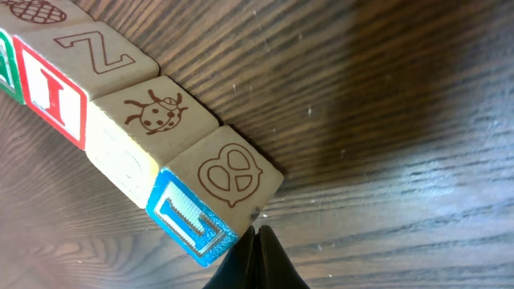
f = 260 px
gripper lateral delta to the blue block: left: 2.4 centimeters
